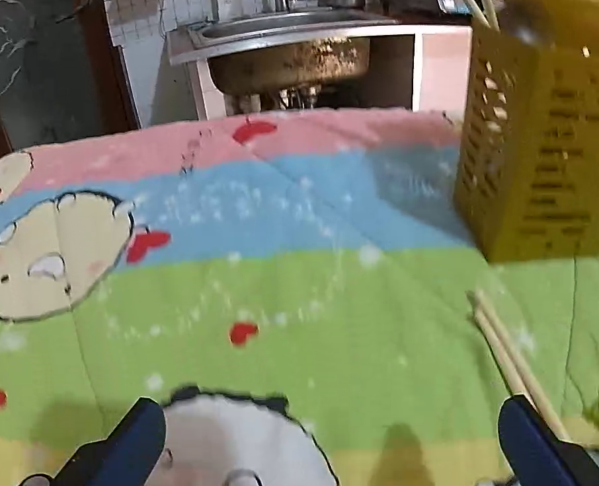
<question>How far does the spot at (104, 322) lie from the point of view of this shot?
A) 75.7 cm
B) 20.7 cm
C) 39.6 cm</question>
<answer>B)</answer>
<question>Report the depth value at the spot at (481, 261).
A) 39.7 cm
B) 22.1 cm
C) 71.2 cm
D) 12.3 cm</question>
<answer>B)</answer>
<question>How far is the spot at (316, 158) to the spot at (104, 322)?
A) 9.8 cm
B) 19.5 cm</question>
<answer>B)</answer>
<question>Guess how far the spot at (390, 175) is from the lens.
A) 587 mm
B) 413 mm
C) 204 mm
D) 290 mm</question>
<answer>D)</answer>
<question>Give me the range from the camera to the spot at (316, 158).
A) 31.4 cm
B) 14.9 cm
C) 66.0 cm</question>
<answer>A)</answer>
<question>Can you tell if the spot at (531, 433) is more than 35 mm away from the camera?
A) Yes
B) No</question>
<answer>A)</answer>
